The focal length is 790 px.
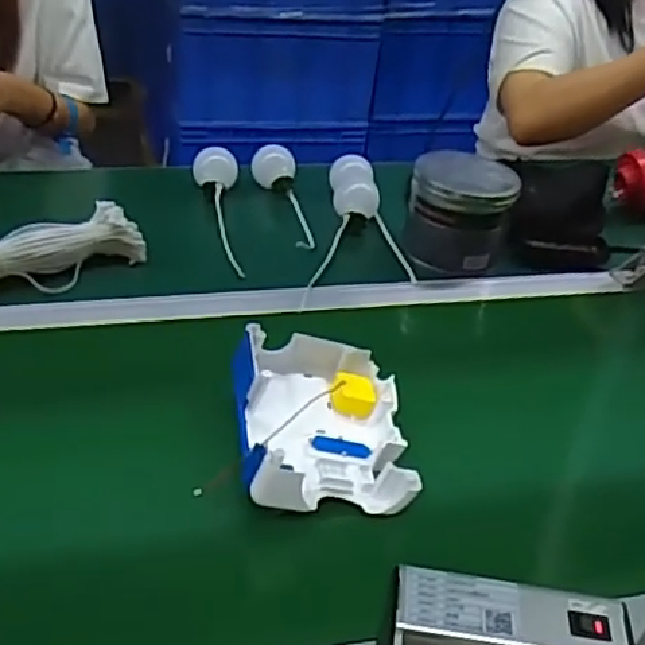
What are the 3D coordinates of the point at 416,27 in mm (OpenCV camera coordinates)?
(239, -747, 2019)

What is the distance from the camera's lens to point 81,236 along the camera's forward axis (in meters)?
0.903

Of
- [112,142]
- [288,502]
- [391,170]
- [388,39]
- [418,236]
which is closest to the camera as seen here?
[288,502]

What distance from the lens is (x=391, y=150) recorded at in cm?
220.9

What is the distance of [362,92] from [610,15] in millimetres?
926

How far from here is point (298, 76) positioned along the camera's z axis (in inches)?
79.30

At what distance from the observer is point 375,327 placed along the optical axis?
3.421 ft

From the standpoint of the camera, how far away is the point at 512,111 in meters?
1.185

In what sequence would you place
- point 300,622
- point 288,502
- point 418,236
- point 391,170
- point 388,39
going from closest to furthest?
1. point 288,502
2. point 418,236
3. point 391,170
4. point 300,622
5. point 388,39

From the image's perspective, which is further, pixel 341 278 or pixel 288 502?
pixel 341 278

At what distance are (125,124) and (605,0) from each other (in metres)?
1.760

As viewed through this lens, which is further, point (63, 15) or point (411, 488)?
point (63, 15)

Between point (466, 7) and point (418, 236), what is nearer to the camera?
point (418, 236)

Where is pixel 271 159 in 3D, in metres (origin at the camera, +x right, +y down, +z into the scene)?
(-0.070, -0.223, 1.090)

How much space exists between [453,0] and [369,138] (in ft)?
1.310

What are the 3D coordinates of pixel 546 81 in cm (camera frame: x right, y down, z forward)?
(32.1, -34.6, 114.6)

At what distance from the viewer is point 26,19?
1.177 meters

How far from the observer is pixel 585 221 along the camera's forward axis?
107.7 centimetres

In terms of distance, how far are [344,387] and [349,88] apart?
4.901ft

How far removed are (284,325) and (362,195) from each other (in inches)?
7.73

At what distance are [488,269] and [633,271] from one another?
175 millimetres

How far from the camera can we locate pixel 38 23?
117.9 cm

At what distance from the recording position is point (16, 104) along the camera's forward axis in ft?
3.663
